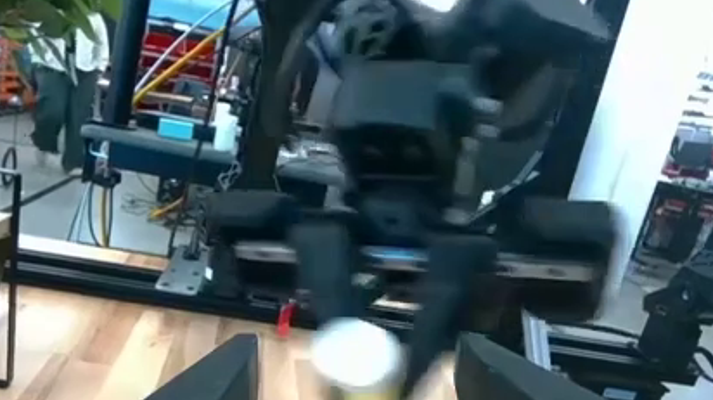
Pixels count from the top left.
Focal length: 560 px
For a two-finger grasp, how wide is the wide white cap located at (355, 348)?
A. 3.4 cm
B. 1.8 cm

A.

Compute the depth of the wide white cap located at (355, 348) in camera coordinates.
A. 32.9 cm
B. 52.7 cm
C. 20.5 cm

C.

